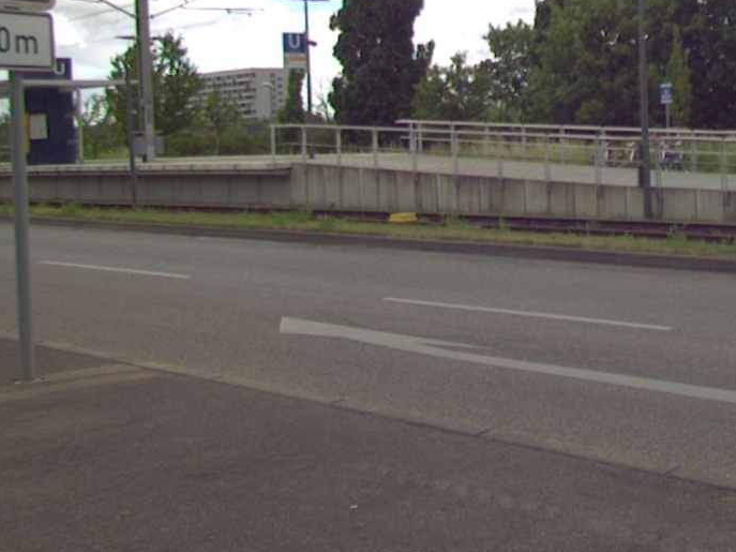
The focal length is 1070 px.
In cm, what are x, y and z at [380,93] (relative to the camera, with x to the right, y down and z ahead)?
(75, -972, 5866)

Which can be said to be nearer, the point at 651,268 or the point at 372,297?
the point at 372,297

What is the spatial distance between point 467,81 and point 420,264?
32.6 meters

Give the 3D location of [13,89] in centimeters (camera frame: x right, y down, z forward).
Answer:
(-1197, -627, 3798)

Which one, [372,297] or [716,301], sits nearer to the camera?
[716,301]

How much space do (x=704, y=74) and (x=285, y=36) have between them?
2338cm

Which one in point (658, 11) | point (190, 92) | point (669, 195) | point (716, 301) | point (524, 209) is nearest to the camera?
point (716, 301)

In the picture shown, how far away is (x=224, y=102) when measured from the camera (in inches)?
2105

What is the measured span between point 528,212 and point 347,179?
527 cm

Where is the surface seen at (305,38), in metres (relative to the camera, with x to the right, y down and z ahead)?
(-1.62, -6.11, 28.26)

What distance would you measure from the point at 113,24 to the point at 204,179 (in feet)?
74.2

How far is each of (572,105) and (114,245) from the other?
104 feet

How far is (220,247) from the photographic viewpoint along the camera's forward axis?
15.7 meters

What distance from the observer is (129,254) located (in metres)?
14.8

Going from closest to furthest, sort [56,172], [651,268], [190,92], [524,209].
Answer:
1. [651,268]
2. [524,209]
3. [56,172]
4. [190,92]

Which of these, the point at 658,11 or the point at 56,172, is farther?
the point at 658,11

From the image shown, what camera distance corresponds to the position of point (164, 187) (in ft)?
98.9

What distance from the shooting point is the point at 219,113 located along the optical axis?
5385cm

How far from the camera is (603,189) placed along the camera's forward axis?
65.7 feet

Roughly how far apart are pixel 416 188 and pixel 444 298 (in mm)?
13756

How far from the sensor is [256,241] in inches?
643

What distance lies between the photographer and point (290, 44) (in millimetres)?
27968

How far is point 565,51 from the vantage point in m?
44.2
